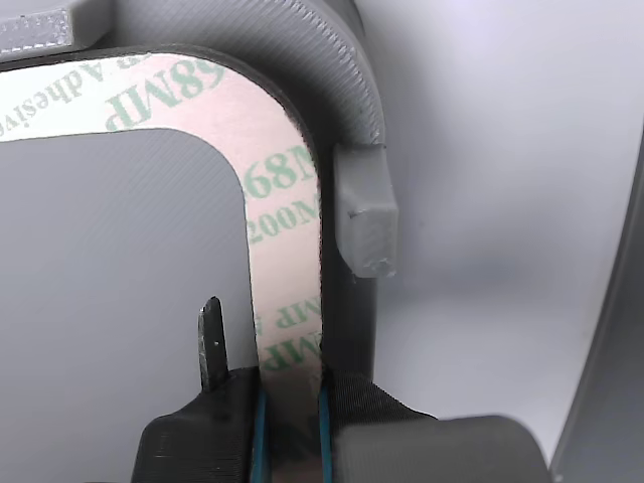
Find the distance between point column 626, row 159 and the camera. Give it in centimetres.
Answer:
The camera is 17.3 cm from point column 626, row 159.
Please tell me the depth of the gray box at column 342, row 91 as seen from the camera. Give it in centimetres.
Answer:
Estimated at 10.8 cm.
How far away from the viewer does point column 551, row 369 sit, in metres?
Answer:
0.216 m or so.
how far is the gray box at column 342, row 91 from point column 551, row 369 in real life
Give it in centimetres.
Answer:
Looks like 14.3 cm.
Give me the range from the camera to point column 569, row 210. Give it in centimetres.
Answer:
Approximately 18.2 cm.
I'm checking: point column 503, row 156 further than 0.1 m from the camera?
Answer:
Yes.
